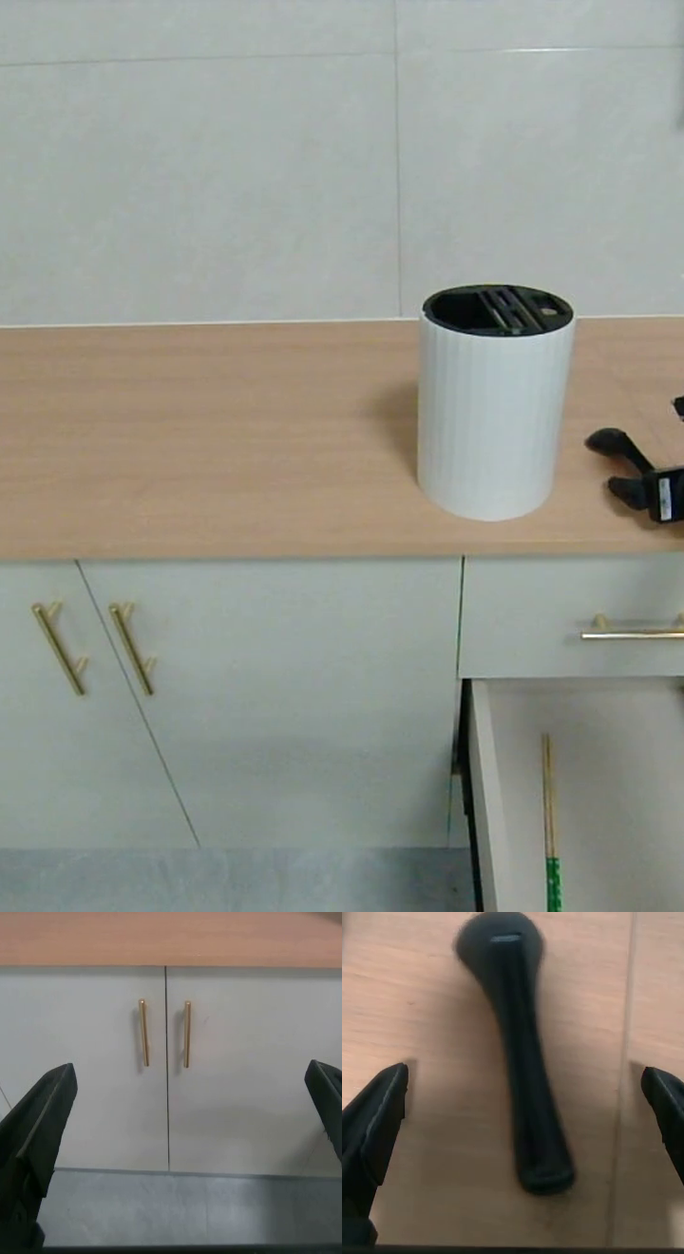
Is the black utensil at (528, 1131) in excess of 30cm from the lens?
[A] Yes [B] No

B

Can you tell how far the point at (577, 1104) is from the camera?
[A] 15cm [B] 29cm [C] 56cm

A

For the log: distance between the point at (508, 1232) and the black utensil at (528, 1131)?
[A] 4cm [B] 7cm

A

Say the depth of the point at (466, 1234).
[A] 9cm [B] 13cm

B

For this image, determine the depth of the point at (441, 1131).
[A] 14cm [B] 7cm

A

